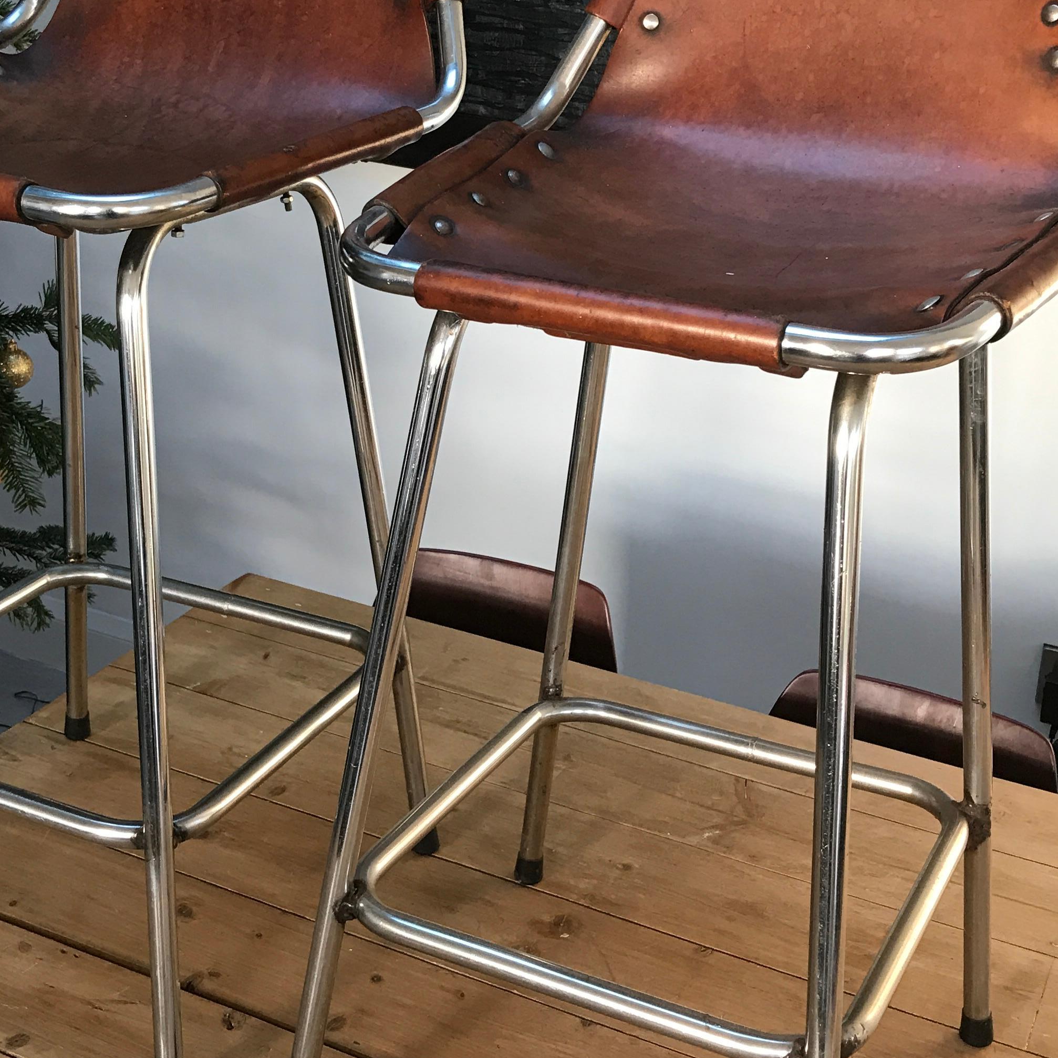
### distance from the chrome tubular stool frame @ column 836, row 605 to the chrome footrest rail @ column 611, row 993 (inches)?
~10.8 in

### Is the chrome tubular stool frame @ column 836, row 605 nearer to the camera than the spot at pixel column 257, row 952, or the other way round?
the chrome tubular stool frame @ column 836, row 605

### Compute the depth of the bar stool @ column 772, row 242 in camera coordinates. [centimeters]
~142.9 cm

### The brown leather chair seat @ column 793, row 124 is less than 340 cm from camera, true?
yes

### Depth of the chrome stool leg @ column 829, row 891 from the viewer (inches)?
~52.8 in

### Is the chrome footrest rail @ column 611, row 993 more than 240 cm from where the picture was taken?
no

